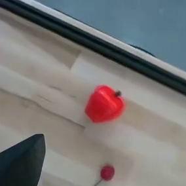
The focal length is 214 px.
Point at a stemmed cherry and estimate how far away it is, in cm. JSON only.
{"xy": [105, 173], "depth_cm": 32.7}
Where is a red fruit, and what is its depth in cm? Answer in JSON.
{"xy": [105, 104], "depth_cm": 31.7}
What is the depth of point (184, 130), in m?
0.369
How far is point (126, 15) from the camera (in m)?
1.376
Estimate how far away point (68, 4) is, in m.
1.363
